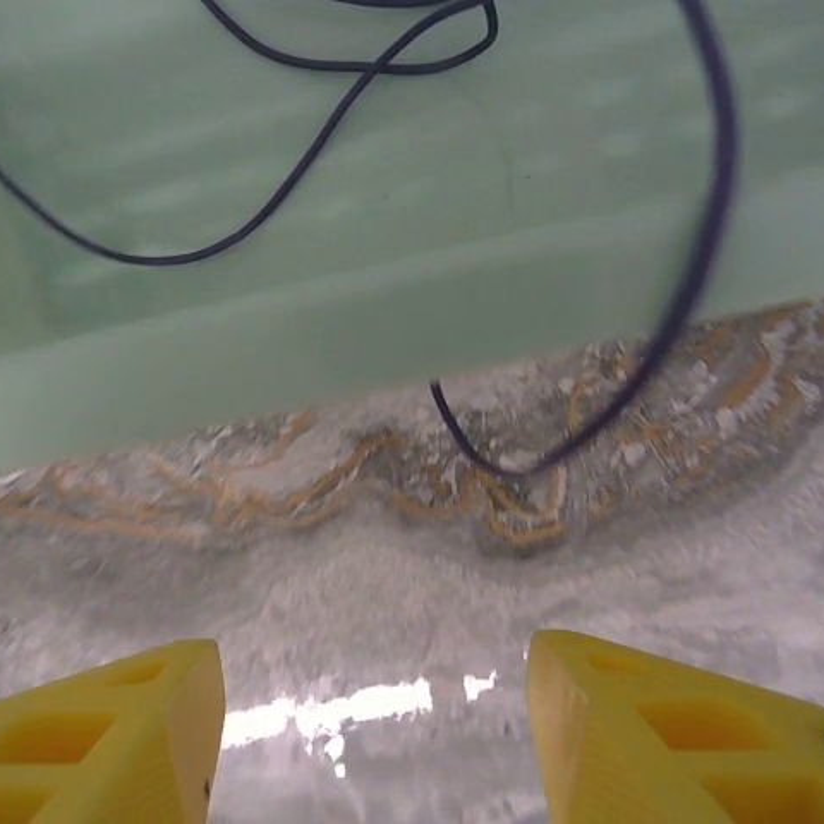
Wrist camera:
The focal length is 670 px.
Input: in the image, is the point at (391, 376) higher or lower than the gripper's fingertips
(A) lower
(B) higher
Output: B
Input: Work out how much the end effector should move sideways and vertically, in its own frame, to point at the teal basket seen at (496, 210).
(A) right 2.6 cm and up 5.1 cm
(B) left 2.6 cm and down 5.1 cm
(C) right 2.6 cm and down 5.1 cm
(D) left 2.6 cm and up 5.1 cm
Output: A
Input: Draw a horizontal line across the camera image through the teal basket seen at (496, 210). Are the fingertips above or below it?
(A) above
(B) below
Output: B
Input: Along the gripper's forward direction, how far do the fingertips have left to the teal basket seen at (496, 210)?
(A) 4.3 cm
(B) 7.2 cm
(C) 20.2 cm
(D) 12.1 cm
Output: B
